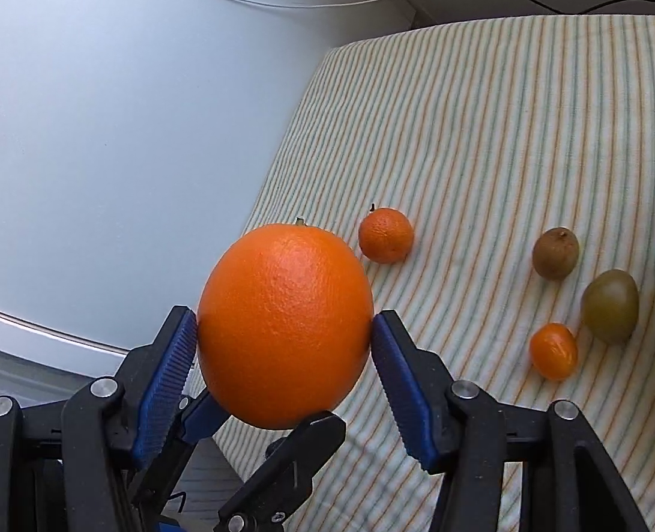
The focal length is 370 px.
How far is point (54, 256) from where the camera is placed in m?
0.294

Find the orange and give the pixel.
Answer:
(284, 312)

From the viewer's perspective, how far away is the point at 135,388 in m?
0.076

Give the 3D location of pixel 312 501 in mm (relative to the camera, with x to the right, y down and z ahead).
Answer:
(-5, 173, 231)

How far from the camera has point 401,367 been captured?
0.307 feet

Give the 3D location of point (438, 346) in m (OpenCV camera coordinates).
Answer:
(0.067, 0.048, 0.211)

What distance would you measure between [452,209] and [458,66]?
0.401 ft

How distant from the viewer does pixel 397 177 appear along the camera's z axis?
0.274 m

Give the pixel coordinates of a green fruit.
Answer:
(609,306)

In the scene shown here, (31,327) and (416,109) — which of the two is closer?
(416,109)

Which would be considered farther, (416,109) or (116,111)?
(116,111)

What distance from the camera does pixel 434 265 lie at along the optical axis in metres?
0.234

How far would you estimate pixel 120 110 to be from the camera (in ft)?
0.968

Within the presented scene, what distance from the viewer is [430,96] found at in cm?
26.4

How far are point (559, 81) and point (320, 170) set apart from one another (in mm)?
230

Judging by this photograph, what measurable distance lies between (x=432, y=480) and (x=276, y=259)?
6.51 inches

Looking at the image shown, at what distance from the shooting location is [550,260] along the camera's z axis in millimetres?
159

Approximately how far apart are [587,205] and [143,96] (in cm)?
38.0

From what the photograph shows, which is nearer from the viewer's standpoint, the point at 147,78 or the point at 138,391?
the point at 138,391
